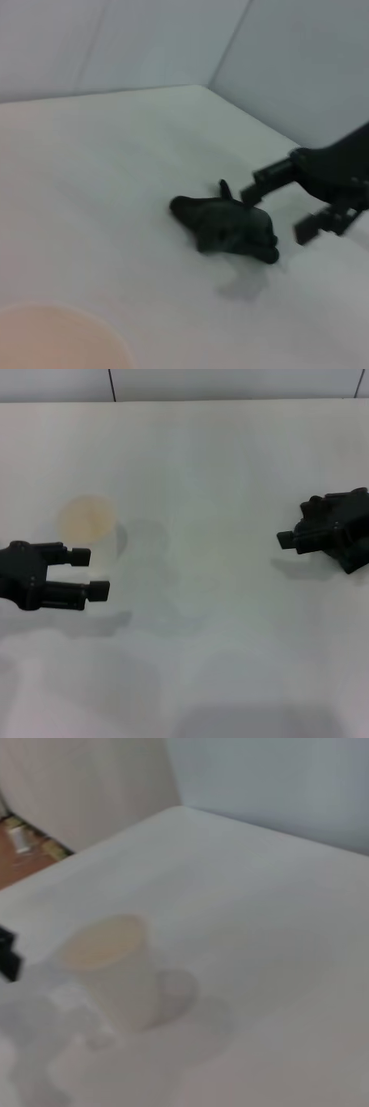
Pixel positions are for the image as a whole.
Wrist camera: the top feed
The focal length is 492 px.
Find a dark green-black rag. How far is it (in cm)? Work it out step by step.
Position in the image: (228, 227)
Opposite edges: (186, 196), (273, 263)
Size in the image = sqrt((273 - 186)^2 + (263 - 196)^2) = 110 px
Physical size: about 11.0 cm
Distance = focal length * physical size / size in the image = 492 * 11.0 / 110 = 49.2 cm
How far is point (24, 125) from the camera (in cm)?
51.1
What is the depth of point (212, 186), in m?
0.588
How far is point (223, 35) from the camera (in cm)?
89.7
